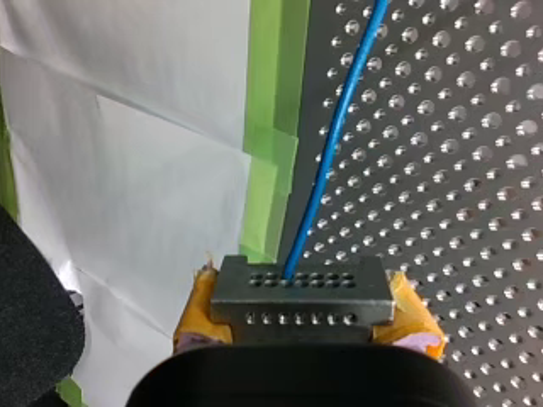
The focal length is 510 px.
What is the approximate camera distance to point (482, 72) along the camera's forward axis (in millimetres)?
293

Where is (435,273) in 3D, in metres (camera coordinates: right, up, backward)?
(0.112, -0.048, -0.344)

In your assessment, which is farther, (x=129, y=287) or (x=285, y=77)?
(x=129, y=287)

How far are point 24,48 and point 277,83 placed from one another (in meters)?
0.357

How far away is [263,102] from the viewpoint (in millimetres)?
393

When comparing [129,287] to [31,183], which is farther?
[31,183]

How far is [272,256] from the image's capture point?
430 millimetres

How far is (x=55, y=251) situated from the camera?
69.0cm

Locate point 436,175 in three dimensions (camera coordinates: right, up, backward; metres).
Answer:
(0.107, 0.018, -0.326)

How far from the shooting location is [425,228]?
0.339 metres

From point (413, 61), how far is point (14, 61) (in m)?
0.478

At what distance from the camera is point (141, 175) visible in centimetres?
51.7

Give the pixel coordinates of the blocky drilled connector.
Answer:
(304, 292)

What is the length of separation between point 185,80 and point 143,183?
129mm

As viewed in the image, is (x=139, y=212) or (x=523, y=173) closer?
(x=523, y=173)

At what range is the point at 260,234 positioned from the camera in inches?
16.97

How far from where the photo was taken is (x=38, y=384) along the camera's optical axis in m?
0.644

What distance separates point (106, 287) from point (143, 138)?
24.1 cm
